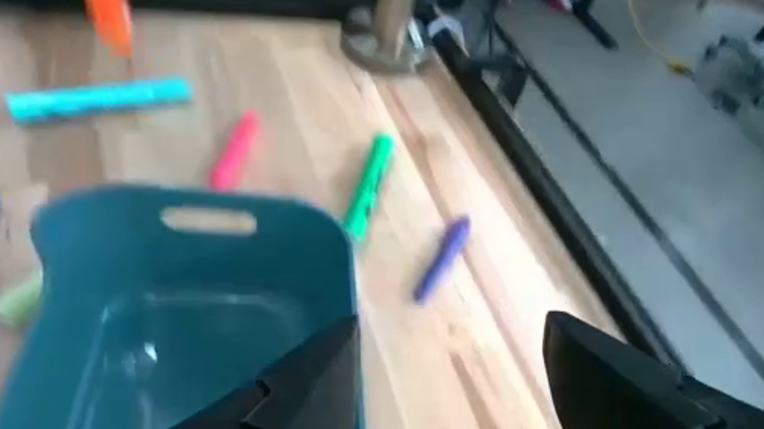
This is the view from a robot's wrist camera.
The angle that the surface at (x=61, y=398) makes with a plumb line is 13°.
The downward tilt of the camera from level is 46°.
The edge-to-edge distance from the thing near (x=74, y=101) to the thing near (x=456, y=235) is 0.233 m.
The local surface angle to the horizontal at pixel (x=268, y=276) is 81°.
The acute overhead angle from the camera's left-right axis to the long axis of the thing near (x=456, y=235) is 60°.
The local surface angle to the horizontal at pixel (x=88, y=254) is 80°.
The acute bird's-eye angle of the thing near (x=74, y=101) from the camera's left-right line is 30°.
